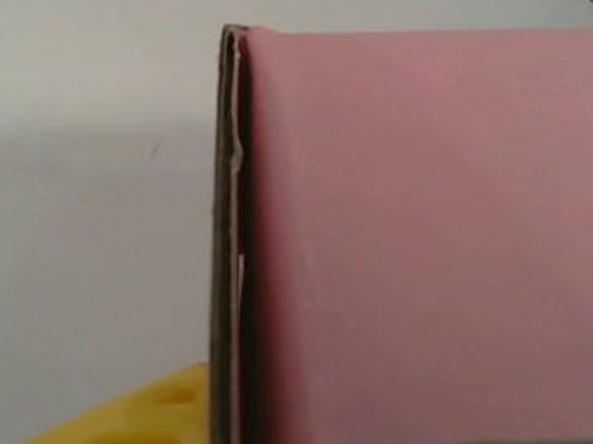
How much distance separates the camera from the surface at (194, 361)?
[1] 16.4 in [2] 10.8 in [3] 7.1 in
2
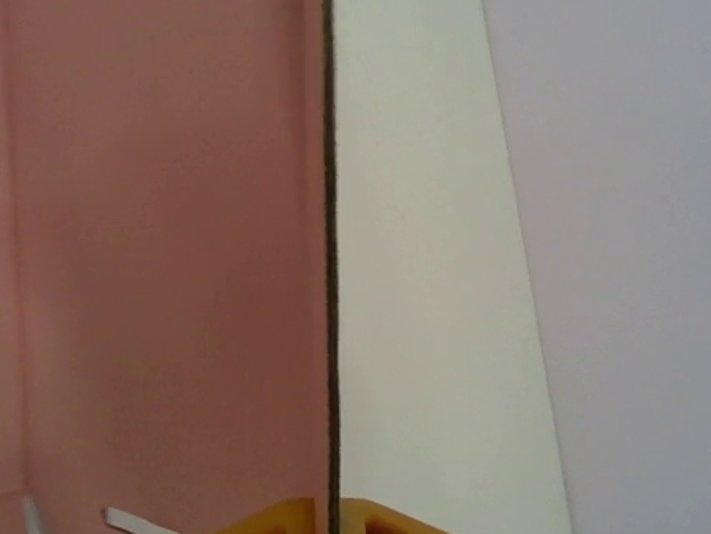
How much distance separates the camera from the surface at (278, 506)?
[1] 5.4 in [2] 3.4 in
2
